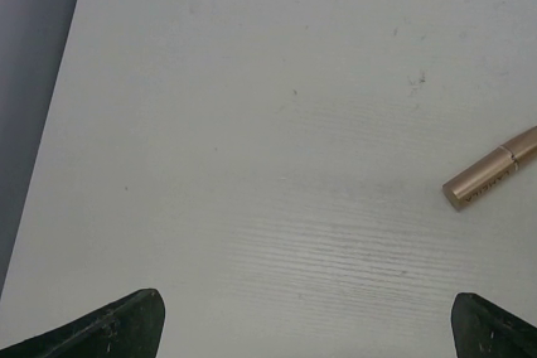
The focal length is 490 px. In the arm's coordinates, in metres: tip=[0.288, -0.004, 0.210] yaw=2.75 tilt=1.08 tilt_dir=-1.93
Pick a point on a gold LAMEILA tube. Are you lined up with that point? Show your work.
Gold LAMEILA tube: pixel (463, 189)
Where the gripper would land if lowered vertically: (334, 325)
Gap right in the picture ≈ 0.088 m
Gap up in the picture ≈ 0.090 m
Picture right, in the arm's axes = (cos(yaw), sin(yaw)) = (cos(2.75), sin(2.75)) = (-0.924, 0.382)
Picture up, in the arm's axes = (-sin(yaw), cos(yaw)) = (-0.382, -0.924)
Move = gap right × picture right + gap up × picture up = 0.088 × (-0.924, 0.382) + 0.090 × (-0.382, -0.924) = (-0.116, -0.050) m
Goal = tip + move = (0.288, -0.004) + (-0.116, -0.050) = (0.172, -0.054) m
Length of the move = √((-0.116)² + (-0.050)²) = 0.126 m
Lined up (within 0.02 m)? 0.126 ≥ 0.02, so no
